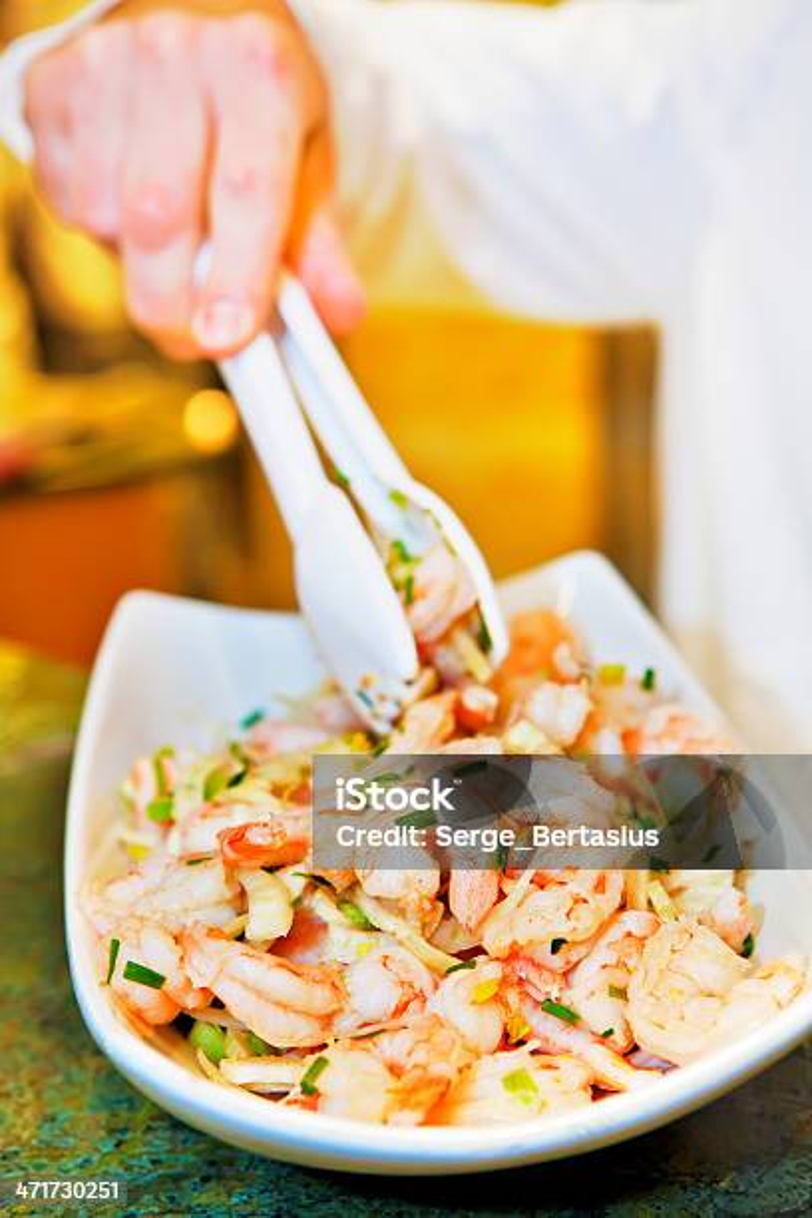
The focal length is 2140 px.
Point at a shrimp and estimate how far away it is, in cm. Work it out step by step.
Location: (701, 994)
Opposite edges: (629, 1002), (803, 980)
Apparent size = sqrt((803 - 629)**2 + (1002 - 980)**2) = 175 px
Real size ~ 5.0 cm
Distance = focal length * real size / apparent size = 2140 * 5.0 / 175 = 61.1 cm
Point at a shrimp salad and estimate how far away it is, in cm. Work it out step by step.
Location: (424, 936)
Opposite edges: (84, 900), (801, 960)
Apparent size = sqrt((801 - 84)**2 + (960 - 900)**2) = 720 px
Real size ~ 21.3 cm
Distance = focal length * real size / apparent size = 2140 * 21.3 / 720 = 63.3 cm
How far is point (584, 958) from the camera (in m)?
0.632
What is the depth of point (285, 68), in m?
0.850
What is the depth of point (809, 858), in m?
0.667
